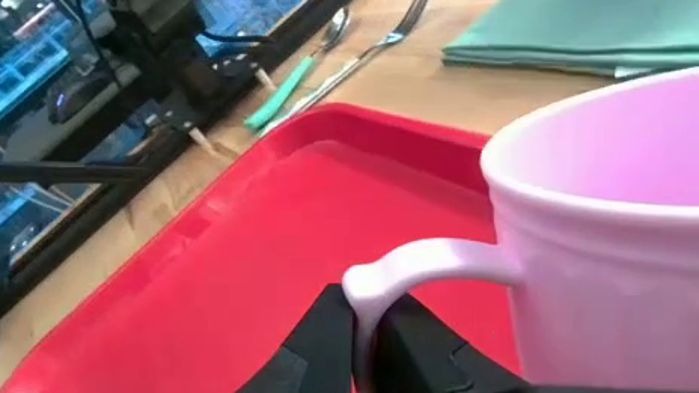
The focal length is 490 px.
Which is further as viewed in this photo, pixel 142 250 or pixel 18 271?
pixel 18 271

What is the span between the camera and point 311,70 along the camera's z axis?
56.2cm

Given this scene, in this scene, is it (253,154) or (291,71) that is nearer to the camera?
(253,154)

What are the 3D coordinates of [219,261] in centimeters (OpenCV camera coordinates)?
(-9.9, 4.9, 36.2)

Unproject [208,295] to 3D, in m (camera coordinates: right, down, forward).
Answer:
(-0.100, 0.071, 0.335)

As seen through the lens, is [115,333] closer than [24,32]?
Yes

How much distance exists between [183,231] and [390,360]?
1.116 ft

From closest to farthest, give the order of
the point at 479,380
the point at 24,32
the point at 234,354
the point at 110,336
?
the point at 479,380, the point at 234,354, the point at 110,336, the point at 24,32

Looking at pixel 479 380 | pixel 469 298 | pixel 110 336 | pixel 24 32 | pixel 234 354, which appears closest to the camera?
pixel 479 380

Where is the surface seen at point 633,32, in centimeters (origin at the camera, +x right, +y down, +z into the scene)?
(15.2, -8.8, 27.9)

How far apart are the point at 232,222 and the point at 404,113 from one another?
16.1 cm

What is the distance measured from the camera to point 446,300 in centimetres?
22.3

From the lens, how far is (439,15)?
47.2cm

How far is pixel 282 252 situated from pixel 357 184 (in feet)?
0.225

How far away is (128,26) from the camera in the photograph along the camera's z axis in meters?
0.522

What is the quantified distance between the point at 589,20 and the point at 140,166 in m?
0.474

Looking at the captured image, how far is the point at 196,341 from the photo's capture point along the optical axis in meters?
0.305

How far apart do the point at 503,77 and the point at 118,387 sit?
1.092ft

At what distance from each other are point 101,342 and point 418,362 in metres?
0.370

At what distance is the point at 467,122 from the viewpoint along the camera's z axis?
31.8 centimetres

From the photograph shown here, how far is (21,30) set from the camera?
274.9 cm

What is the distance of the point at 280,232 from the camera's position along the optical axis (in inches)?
13.52

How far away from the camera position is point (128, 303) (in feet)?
1.230
